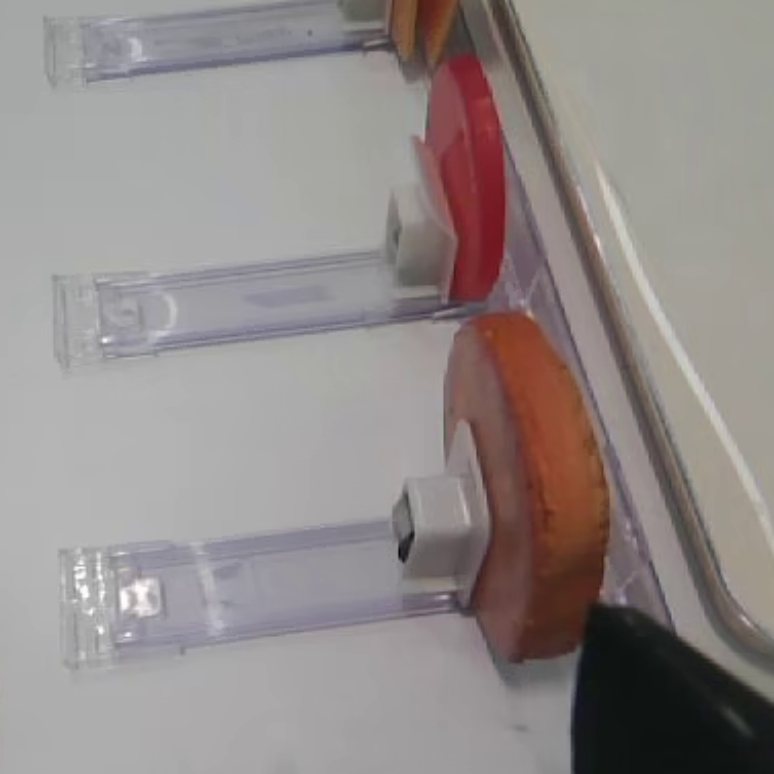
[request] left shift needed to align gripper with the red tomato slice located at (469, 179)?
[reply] Nope
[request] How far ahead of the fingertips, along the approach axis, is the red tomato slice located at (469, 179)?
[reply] Around 9.0 in
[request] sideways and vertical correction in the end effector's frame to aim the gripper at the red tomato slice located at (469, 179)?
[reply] Right by 2.6 in, up by 0.8 in
